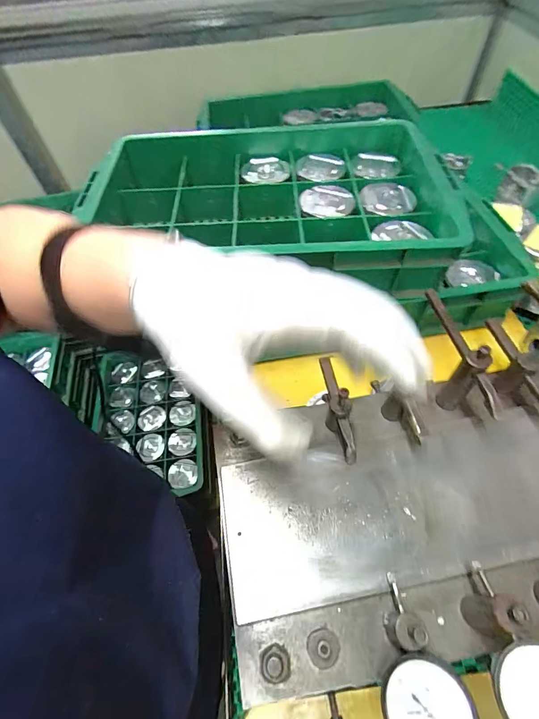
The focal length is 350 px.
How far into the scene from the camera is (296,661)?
25.6 centimetres

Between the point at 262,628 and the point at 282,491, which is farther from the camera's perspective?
the point at 282,491

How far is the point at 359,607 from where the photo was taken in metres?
0.274

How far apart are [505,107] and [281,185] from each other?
0.885 meters

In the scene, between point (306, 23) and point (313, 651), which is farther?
point (306, 23)

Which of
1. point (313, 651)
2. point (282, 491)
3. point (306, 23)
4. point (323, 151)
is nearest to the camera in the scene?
point (313, 651)

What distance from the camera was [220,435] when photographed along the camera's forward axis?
356 millimetres

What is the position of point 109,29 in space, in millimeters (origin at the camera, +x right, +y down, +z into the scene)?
(-536, -1103, 1167)

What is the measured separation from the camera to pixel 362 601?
275 millimetres

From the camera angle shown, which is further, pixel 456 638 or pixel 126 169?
pixel 126 169

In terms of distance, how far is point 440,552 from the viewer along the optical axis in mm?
282

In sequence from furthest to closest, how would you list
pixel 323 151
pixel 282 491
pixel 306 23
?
pixel 306 23, pixel 323 151, pixel 282 491

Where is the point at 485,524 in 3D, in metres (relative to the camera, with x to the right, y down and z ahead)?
(0.182, 0.139, 0.294)

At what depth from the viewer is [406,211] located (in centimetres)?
51.8

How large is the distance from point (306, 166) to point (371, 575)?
60.3cm

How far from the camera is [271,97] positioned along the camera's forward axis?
0.894m

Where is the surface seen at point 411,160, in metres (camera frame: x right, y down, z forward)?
(0.229, -0.321, 0.562)

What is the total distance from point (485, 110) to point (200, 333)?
125.2 cm

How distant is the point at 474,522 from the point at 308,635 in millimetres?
164

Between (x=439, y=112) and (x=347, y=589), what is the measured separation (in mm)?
1280

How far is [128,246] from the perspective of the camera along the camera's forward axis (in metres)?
0.228

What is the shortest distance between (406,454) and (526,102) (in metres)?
1.190

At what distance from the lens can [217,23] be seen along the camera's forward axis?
1.024 meters
